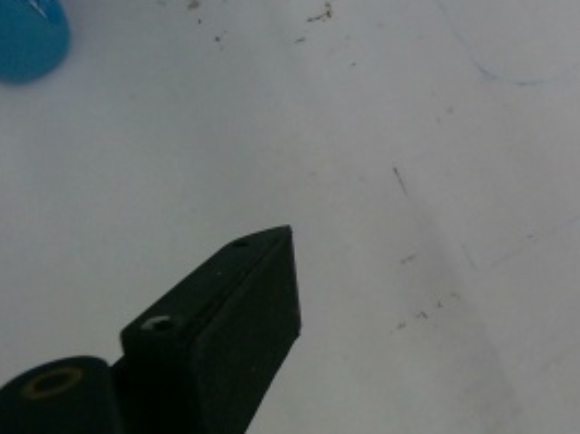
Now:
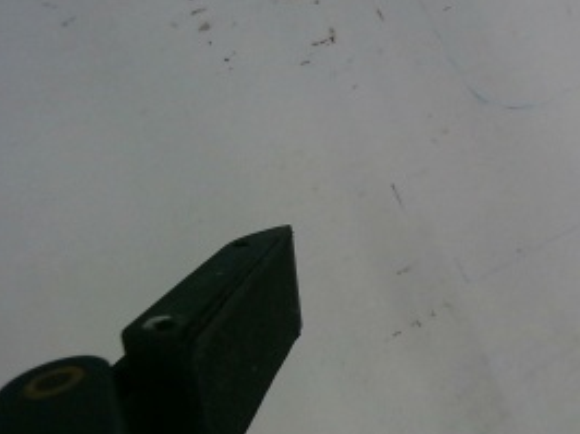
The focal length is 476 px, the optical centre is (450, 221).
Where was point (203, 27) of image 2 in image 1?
[192, 5]
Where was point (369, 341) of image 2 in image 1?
[372, 334]
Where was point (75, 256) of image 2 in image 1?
[66, 248]
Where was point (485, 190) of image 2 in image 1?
[493, 173]
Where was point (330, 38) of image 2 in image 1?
[326, 13]
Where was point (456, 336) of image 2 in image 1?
[465, 328]
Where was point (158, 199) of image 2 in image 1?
[149, 188]
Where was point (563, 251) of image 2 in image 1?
[578, 237]
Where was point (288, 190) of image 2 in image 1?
[285, 176]
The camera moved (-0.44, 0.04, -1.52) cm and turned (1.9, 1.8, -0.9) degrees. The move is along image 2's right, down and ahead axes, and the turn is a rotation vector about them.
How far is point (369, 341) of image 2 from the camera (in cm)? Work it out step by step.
Same point in image 1: (372, 334)
Lens distortion: small
Without the rotation = (372, 334) rotated by (-1.9, -1.8, 0.9) degrees = (354, 350)
Shift in x = 354 − 369 = -15 px
Pixels from centre = 354 − 450 = -96 px
Depth = (focal length × move right − pixels from centre × move ahead) ÷ shift = (476 × (-0.44) − (-96) × (-1.52)) ÷ (-15) = (-209.44 − 145.92) ÷ (-15) = -355.36 ÷ (-15) = 23.7 cm
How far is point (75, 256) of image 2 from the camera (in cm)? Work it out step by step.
Same point in image 1: (66, 248)
Lens distortion: small
Without the rotation = (66, 248) rotated by (-1.9, -1.8, 0.9) degrees = (39, 258)
Shift in x = 39 − 75 = -36 px
Pixels from centre = 39 − 450 = -411 px
Depth = (focal length × move right − pixels from centre × move ahead) ÷ shift = (476 × (-0.44) − (-411) × (-1.52)) ÷ (-36) = (-209.44 − 624.72) ÷ (-36) = -834.16 ÷ (-36) = 23.2 cm
